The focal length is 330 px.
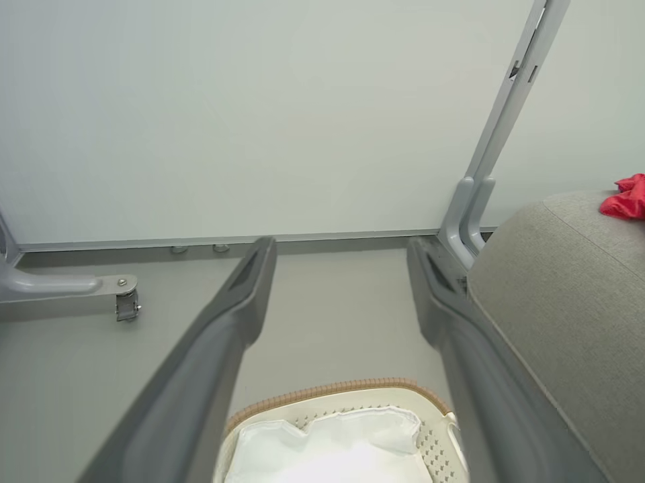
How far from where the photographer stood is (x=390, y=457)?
44.5 centimetres

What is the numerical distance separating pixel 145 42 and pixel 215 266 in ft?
1.471

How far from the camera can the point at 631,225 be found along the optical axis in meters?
0.439

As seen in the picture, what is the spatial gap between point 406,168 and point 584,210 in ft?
1.107

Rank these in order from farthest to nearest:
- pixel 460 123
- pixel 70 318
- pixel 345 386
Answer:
1. pixel 460 123
2. pixel 70 318
3. pixel 345 386

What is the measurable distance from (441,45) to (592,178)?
2.175 feet

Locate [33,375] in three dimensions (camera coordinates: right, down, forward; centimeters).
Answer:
(-45.5, 21.2, 51.0)

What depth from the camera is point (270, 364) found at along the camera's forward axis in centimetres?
58.1

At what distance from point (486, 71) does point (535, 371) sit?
55.3 cm

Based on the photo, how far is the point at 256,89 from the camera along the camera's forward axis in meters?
0.540

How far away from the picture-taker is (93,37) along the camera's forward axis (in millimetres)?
443

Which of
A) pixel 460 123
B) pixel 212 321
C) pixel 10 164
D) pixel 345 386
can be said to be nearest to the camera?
pixel 212 321

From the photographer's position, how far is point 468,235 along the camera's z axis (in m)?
0.848

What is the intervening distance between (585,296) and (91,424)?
71.4 cm

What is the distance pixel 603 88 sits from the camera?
2.302 ft

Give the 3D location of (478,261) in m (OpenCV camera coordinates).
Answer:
(0.299, 0.039, 0.616)

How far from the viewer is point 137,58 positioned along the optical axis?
0.472 m

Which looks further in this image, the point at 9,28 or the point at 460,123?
the point at 460,123

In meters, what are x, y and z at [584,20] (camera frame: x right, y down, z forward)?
(0.521, -0.440, 0.593)

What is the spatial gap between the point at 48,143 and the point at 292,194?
0.419 m

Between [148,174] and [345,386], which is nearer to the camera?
[345,386]

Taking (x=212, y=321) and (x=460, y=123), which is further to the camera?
(x=460, y=123)

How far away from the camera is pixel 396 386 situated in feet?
1.390
